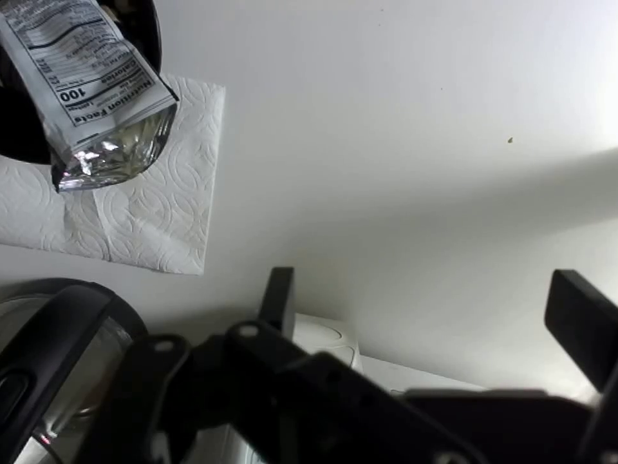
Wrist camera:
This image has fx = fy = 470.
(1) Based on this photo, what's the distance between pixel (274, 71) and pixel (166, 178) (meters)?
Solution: 0.134 meters
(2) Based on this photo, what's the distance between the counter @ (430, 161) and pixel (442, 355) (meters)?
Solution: 0.219 meters
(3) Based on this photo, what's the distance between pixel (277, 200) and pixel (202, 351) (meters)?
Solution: 0.319 meters
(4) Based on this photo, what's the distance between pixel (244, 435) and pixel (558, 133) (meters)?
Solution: 0.389 meters
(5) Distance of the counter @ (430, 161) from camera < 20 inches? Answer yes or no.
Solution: yes
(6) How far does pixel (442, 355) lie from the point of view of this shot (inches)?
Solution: 19.8 inches
